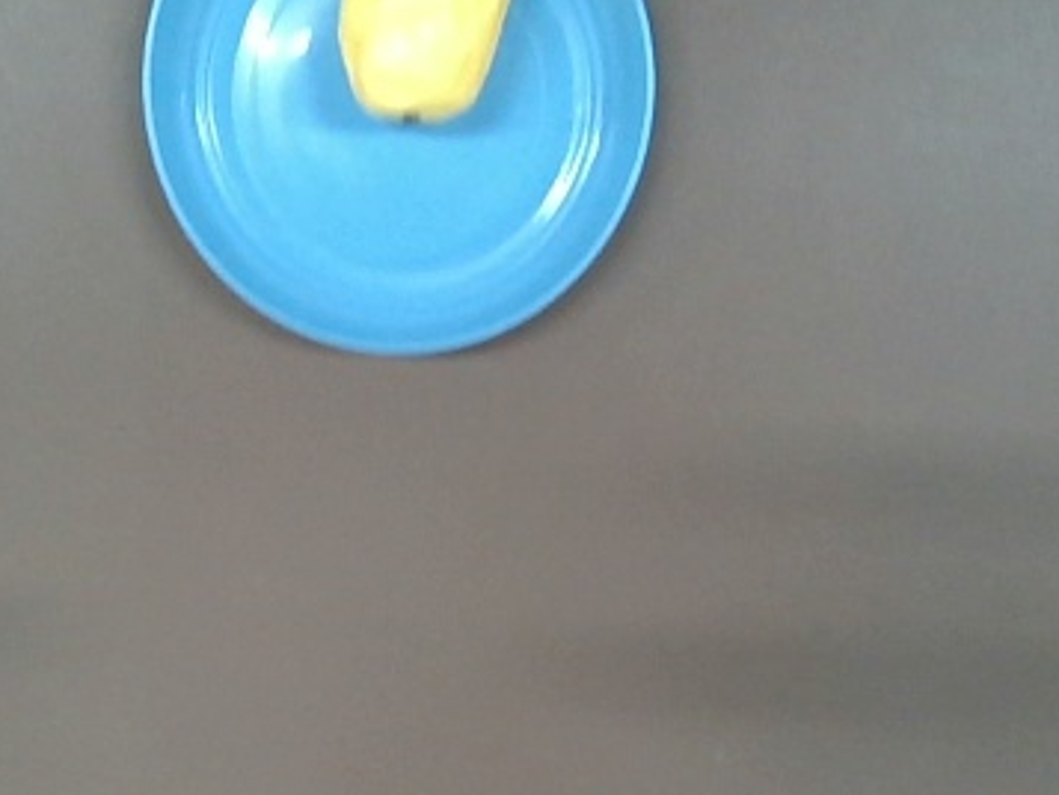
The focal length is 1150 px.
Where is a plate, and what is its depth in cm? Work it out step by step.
Pixel: (375, 235)
Endpoints: (143, 87), (654, 87)
Span in pixels = 654 - 143 = 511 px
Physical span ≈ 20.0 cm
Depth = focal length · physical span / span in pixels = 1150 · 20.0 / 511 = 45.0 cm
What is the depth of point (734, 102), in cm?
46.4
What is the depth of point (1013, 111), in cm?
46.3
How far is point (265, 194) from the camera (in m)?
0.472
